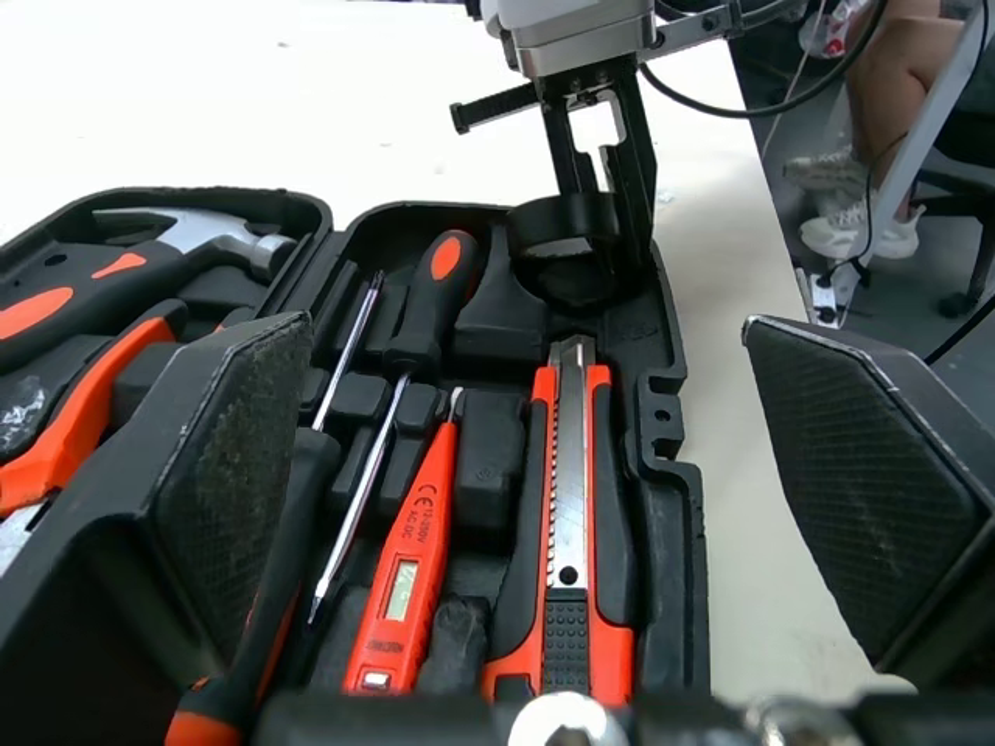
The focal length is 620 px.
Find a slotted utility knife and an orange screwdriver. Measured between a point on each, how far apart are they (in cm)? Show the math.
Slotted utility knife: pixel (562, 637), depth ~ 15.4 cm
Orange screwdriver: pixel (392, 644), depth ~ 15.3 cm
Offset across the image ~ 4.2 cm
Depth offset = 15.4 - 15.3 = 0.1 cm
Straight-line distance = sqrt(offset across the image**2 + depth offset**2) = sqrt(4.2**2 + 0.1**2) = 4.2 cm
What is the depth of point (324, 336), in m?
0.229
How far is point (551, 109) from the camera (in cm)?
24.7
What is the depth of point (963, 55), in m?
1.098
